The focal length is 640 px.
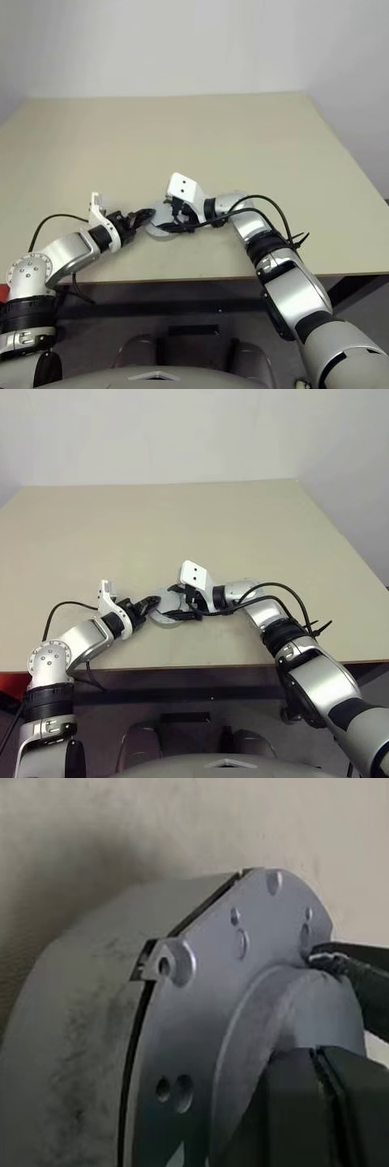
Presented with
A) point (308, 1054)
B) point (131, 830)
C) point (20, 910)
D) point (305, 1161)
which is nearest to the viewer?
point (305, 1161)

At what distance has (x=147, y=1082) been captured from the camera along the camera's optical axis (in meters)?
0.087

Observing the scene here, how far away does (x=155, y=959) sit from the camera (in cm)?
9.2

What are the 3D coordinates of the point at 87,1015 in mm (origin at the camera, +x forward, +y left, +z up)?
(94, 15, -6)

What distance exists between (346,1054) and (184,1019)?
0.078ft

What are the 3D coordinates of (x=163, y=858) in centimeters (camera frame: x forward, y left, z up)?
(16.2, 0.7, 2.8)

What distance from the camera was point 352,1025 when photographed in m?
0.134

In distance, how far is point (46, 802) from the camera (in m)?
0.126

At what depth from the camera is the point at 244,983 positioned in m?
0.109

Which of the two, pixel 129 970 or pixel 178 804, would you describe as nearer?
pixel 129 970

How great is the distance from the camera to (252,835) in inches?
8.25

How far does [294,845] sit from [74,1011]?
164mm

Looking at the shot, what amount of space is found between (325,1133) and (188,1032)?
1.23 inches

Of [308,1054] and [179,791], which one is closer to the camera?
[308,1054]

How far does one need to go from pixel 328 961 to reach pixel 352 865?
18.4 cm

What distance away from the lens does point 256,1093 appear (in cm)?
7.8

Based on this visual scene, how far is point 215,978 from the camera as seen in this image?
10.1 centimetres

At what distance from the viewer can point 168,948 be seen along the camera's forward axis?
0.093 metres

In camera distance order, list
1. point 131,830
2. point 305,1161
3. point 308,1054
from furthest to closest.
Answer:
point 131,830, point 308,1054, point 305,1161

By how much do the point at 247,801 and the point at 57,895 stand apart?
10.1cm

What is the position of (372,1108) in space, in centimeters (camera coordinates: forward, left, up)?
(7.0, -2.0, -1.5)

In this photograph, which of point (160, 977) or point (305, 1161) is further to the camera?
point (160, 977)

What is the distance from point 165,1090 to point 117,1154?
0.011 metres
